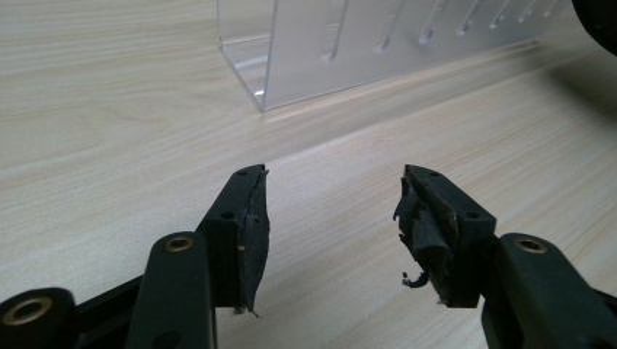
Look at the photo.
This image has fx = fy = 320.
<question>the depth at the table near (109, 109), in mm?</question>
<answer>166 millimetres</answer>
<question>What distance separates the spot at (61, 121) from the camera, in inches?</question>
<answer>6.2 inches</answer>
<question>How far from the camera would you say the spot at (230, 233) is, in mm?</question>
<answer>72 millimetres</answer>
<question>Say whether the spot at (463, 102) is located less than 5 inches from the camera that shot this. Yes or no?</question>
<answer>No</answer>
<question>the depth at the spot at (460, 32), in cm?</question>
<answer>22.6 centimetres</answer>
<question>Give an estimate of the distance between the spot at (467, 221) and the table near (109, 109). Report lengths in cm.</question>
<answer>17.6 centimetres</answer>
